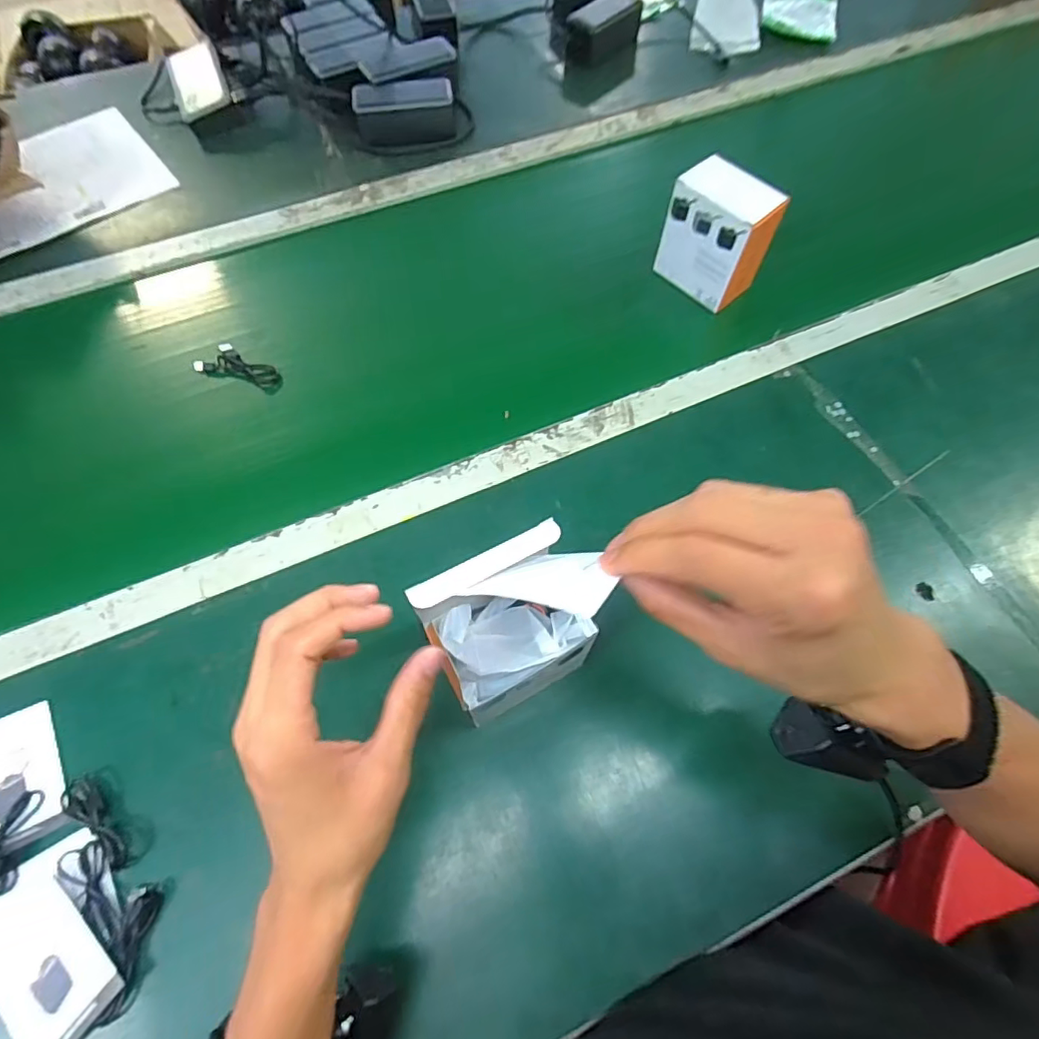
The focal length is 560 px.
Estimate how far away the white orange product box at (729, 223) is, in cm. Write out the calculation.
Opposite edges: (744, 170), (683, 293)
True size: about 15.3 cm
Apparent size = sqrt((744 - 683)^2 + (293 - 170)^2) = 137 px
Depth = focal length * true size / apparent size = 560 * 15.3 / 137 = 62.5 cm
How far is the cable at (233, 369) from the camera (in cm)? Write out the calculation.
Opposite edges: (194, 361), (282, 385)
True size: about 10.0 cm
Apparent size = sqrt((282 - 194)^2 + (385 - 361)^2) = 91 px
Depth = focal length * true size / apparent size = 560 * 10.0 / 91 = 61.5 cm
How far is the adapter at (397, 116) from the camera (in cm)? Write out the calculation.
Opposite edges: (354, 116), (455, 107)
True size: about 13.5 cm
Apparent size = sqrt((455 - 354)^2 + (116 - 107)^2) = 101 px
Depth = focal length * true size / apparent size = 560 * 13.5 / 101 = 74.9 cm
